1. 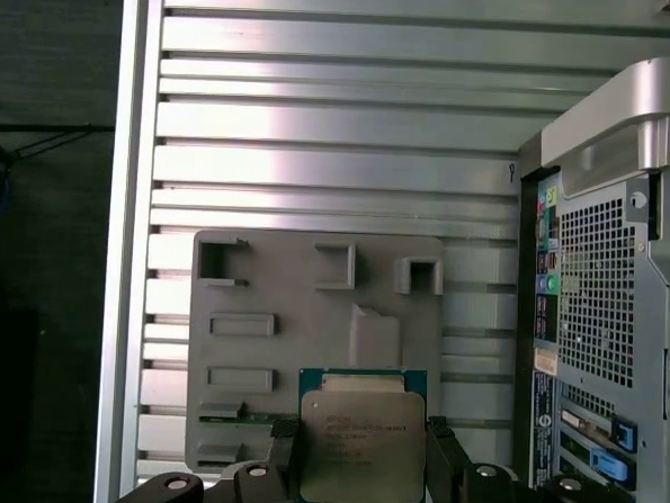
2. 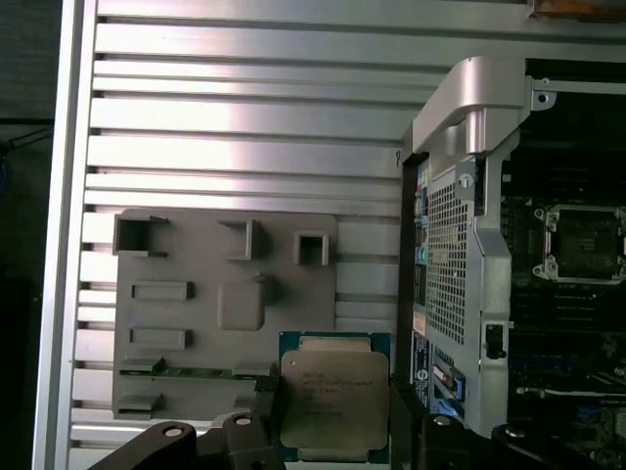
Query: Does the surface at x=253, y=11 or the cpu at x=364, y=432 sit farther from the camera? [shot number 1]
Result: The surface at x=253, y=11, it's more distant.
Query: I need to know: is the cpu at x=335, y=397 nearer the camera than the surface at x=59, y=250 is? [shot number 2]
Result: yes
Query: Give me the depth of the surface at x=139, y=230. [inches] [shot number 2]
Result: It's about 15.2 inches away.
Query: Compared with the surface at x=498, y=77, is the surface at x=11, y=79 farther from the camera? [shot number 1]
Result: yes
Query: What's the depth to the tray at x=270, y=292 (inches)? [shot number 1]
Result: That's 15.3 inches.
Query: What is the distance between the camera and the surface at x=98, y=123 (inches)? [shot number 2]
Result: Around 15.8 inches.
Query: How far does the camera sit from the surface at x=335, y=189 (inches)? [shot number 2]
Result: I'd say 15.7 inches.
